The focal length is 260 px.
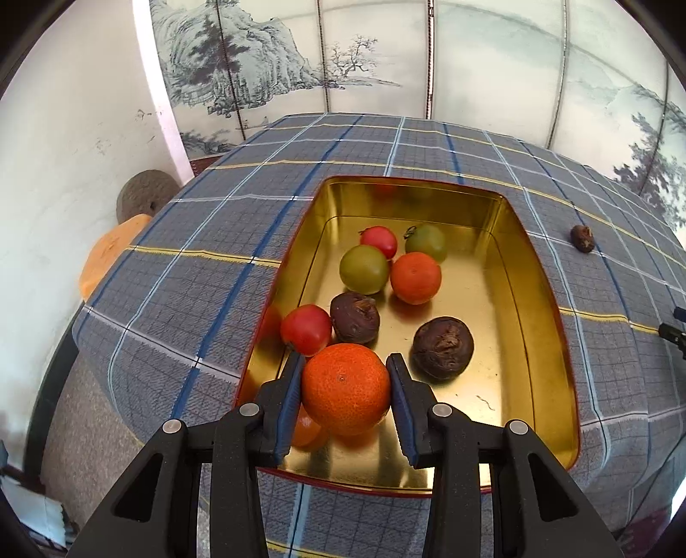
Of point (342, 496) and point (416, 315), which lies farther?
point (416, 315)

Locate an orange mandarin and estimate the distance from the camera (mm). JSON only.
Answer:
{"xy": [345, 389], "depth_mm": 97}

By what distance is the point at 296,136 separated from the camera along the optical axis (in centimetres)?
47.2

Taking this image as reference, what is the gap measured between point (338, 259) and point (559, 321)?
0.600ft

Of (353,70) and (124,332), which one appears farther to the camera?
(353,70)

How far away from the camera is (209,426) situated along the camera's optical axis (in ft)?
0.23

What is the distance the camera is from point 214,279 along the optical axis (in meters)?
0.23

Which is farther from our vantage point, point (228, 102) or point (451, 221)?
point (228, 102)

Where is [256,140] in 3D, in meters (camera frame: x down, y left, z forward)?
(-0.330, 0.194, 0.490)

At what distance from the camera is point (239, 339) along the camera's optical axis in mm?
185

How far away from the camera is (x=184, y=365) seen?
0.17 meters

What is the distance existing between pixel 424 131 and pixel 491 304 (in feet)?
1.48

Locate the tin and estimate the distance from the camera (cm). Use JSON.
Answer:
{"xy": [532, 275], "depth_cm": 16.0}

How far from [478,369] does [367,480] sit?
10.2 centimetres

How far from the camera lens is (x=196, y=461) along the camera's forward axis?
60 millimetres

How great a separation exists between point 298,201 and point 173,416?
0.26 m

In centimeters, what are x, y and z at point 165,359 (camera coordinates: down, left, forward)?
(5.7, 14.6, 17.4)

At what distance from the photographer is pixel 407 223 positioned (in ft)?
0.84

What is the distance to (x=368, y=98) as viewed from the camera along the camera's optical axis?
33.82 inches
